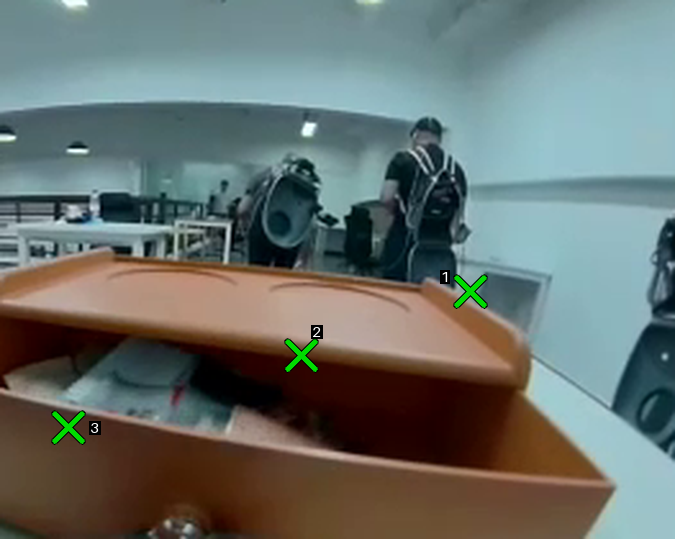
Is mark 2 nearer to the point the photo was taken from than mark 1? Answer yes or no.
Yes.
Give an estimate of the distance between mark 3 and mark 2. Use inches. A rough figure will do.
It comes to 3 in.
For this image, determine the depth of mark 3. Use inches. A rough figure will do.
Close to 3 in.
